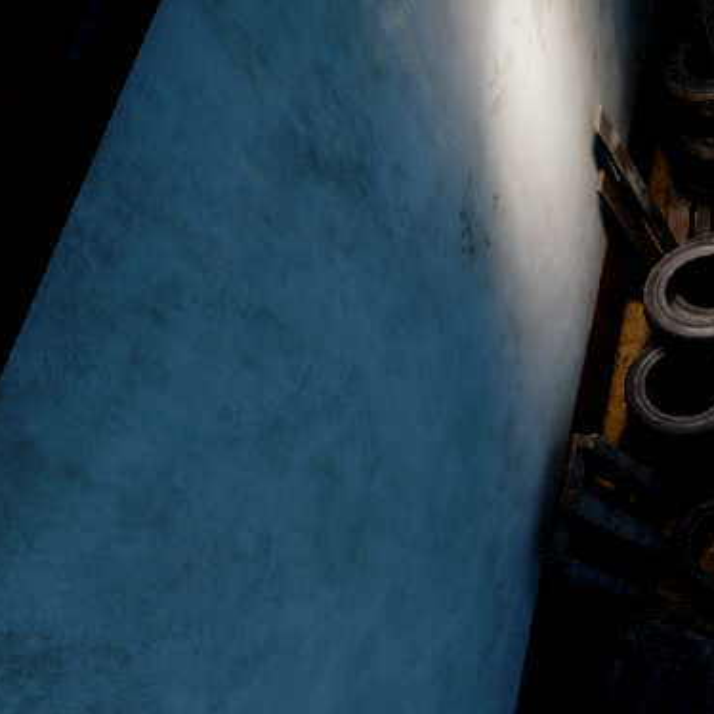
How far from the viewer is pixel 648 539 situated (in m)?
3.58

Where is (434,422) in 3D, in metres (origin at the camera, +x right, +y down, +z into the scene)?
(0.28, 0.25, 2.19)

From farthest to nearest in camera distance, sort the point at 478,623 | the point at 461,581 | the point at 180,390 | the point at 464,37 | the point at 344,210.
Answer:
the point at 478,623 → the point at 461,581 → the point at 464,37 → the point at 344,210 → the point at 180,390

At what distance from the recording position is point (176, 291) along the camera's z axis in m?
1.26

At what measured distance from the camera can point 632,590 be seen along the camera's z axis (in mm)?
3432

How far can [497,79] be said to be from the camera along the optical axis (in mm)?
2503

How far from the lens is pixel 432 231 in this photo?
83.5 inches

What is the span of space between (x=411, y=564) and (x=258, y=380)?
40.2 inches

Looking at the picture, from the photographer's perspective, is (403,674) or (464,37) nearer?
(403,674)

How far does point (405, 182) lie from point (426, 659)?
1.72 metres

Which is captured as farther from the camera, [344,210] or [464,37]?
[464,37]

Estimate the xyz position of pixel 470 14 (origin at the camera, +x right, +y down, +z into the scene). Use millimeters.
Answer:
(400, -1162, 2288)

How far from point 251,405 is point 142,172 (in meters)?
0.52

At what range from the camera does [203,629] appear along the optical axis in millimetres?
1310

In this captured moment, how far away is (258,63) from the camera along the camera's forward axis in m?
1.44

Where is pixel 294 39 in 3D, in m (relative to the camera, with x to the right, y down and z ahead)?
(-0.14, -0.72, 1.54)

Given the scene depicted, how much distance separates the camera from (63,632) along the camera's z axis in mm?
1052

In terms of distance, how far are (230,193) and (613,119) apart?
11.3 feet

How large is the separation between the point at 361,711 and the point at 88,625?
112 cm

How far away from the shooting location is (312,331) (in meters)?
1.61

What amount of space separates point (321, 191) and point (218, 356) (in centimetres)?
54

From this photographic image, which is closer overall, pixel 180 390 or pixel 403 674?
pixel 180 390

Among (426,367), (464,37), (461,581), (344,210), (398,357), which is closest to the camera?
(344,210)
